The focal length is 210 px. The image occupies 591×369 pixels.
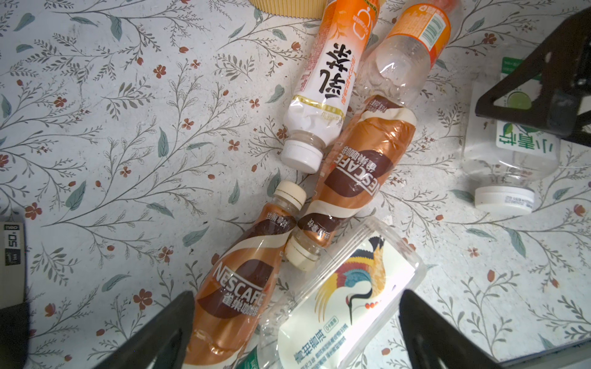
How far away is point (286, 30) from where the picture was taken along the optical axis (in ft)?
0.875

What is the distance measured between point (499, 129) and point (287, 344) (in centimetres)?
30.3

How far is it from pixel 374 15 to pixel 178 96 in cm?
23.8

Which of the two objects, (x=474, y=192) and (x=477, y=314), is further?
(x=474, y=192)

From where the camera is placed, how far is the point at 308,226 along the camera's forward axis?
0.189 metres

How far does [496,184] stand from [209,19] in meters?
0.393

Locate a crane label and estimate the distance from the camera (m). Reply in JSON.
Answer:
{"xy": [348, 297], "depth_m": 0.154}

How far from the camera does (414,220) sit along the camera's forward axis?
222 mm

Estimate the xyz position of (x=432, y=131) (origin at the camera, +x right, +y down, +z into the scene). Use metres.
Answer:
(0.157, -0.058, 0.238)

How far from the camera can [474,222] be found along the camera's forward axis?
0.722 ft

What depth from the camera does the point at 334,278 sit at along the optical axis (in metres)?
0.161

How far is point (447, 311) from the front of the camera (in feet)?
0.676

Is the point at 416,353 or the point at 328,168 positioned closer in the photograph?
the point at 416,353

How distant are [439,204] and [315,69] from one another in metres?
0.186

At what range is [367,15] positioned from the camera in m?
0.210

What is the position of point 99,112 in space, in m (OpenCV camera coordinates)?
(-0.241, -0.083, 0.254)

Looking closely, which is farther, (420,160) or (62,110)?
(62,110)

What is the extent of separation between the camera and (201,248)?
0.733ft
